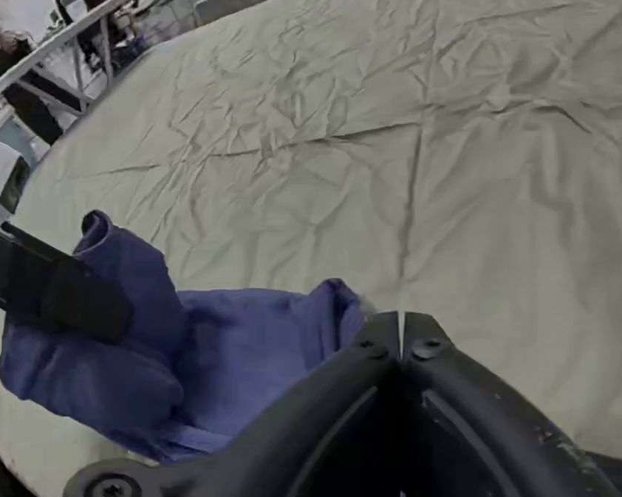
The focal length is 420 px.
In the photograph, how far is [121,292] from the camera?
273 mm

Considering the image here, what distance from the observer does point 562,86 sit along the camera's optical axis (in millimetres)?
347

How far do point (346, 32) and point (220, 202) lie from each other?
0.387 meters

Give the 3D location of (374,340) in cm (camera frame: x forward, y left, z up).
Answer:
(9.9, -1.4, -2.2)

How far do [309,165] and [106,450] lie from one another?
355 mm

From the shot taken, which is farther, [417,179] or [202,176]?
[202,176]

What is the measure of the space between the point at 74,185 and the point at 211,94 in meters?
0.322

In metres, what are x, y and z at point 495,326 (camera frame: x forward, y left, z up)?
(0.259, -0.118, -0.057)

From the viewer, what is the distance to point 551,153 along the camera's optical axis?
1.018 feet

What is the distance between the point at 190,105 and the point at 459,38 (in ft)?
1.600

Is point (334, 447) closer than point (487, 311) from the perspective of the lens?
Yes

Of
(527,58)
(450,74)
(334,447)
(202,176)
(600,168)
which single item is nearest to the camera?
(334,447)

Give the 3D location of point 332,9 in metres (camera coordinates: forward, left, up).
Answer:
(0.762, -0.029, 0.485)

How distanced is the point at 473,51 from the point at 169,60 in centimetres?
84.6

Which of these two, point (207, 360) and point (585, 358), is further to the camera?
point (207, 360)

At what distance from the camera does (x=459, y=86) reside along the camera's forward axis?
423mm

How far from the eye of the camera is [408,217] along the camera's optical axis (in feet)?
1.143

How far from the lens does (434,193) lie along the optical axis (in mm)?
350

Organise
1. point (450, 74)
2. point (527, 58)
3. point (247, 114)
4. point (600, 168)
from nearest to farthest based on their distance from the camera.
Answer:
point (600, 168)
point (527, 58)
point (450, 74)
point (247, 114)

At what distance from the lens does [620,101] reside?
299mm

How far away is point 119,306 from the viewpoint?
26.5 centimetres

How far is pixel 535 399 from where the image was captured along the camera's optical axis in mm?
219

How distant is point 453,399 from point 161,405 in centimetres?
25.5
